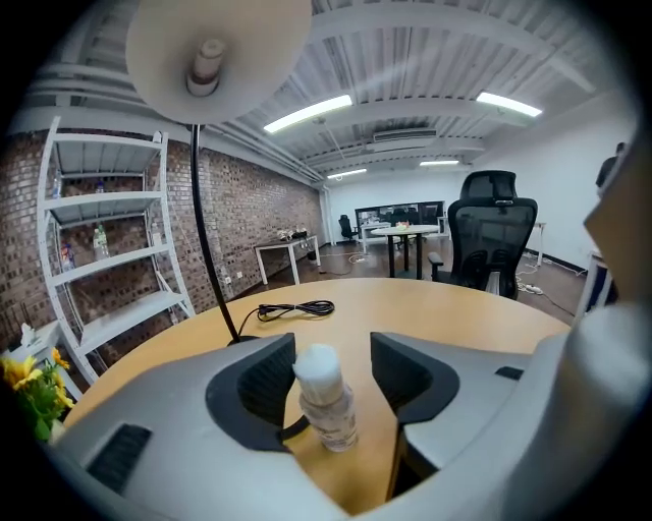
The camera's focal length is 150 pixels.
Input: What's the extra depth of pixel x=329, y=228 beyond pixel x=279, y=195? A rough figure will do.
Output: 7 ft.
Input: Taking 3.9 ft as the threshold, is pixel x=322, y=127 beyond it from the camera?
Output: Yep.
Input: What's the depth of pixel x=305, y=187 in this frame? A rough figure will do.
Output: 15 ft.
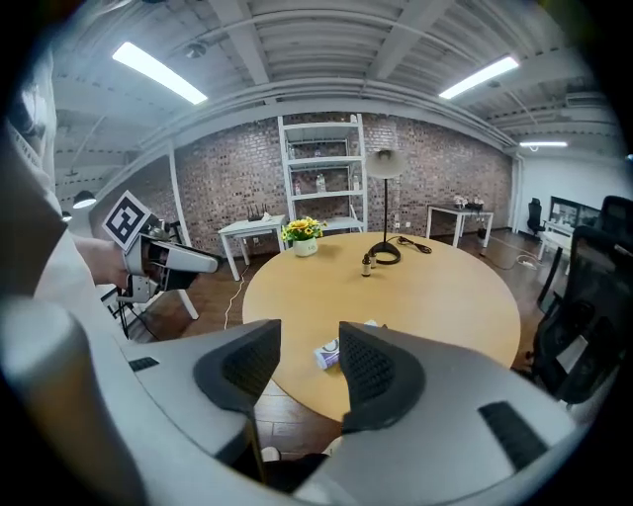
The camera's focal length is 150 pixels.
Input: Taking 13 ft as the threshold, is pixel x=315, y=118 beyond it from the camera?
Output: Nope.
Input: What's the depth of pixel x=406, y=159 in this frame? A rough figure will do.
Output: 7 ft.
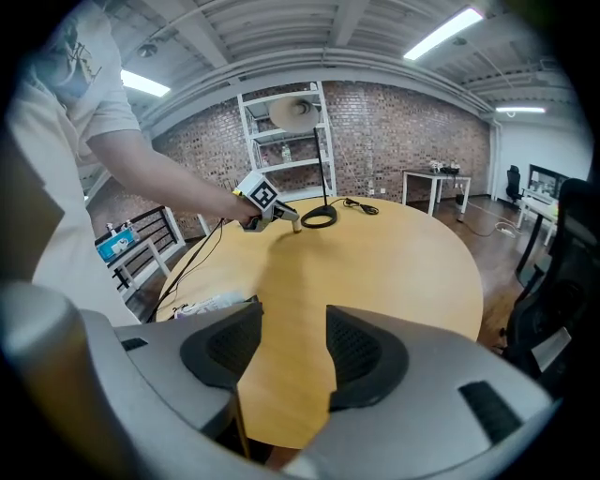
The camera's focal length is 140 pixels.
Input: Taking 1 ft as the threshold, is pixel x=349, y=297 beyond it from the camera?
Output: Nope.
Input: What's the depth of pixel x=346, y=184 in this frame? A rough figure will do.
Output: 8 ft.
